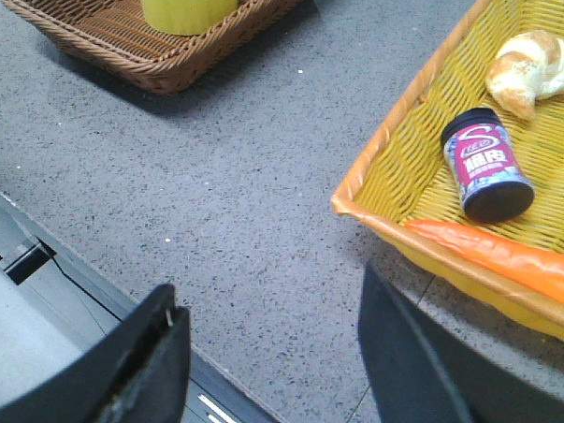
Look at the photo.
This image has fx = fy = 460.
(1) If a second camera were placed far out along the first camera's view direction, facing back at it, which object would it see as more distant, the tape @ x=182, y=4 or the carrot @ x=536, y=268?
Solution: the carrot
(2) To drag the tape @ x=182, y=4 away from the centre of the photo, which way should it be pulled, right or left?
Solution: left
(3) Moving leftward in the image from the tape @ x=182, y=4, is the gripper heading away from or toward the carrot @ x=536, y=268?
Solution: away from
